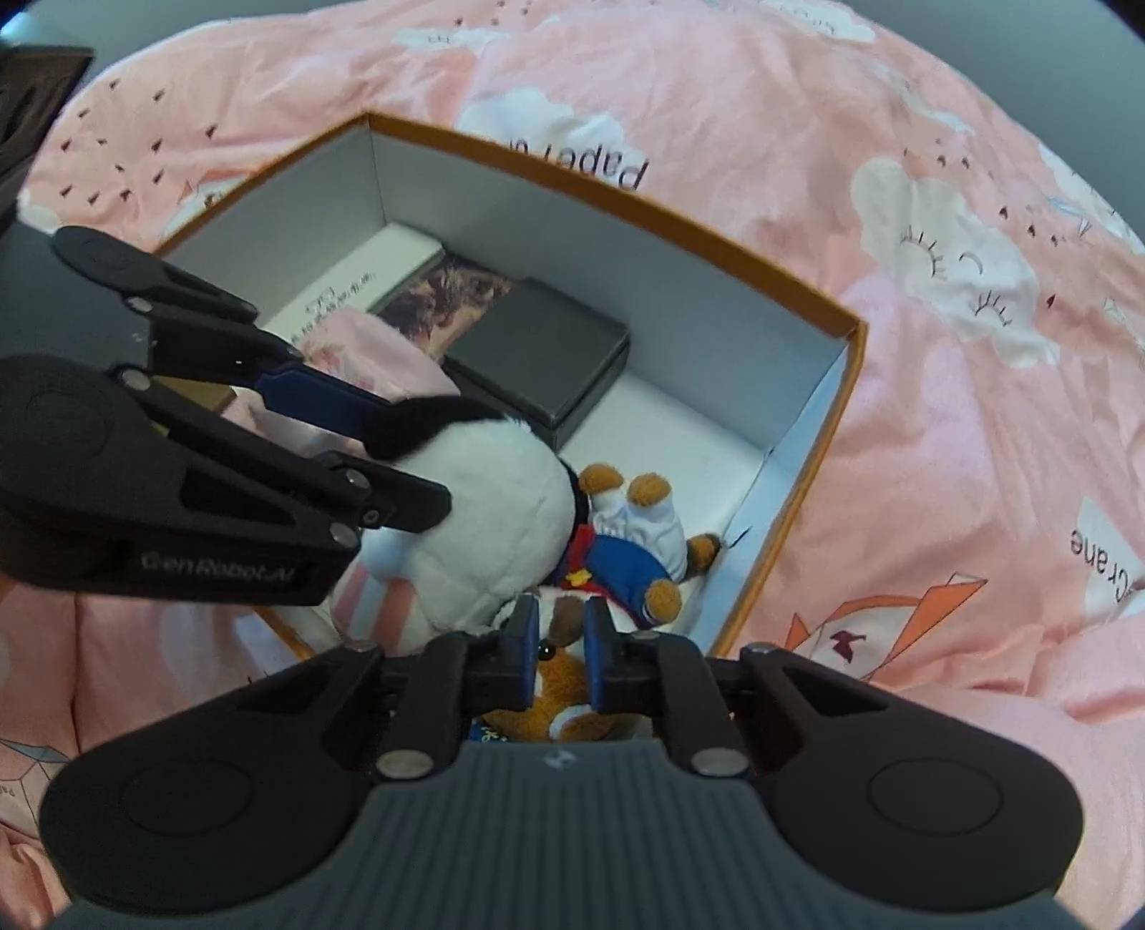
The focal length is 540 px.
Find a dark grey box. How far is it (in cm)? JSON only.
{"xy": [542, 356], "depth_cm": 26.8}
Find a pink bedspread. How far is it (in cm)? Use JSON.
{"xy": [964, 554], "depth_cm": 21.2}
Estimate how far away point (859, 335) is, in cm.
18.5
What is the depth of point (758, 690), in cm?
7.7
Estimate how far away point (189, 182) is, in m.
0.32
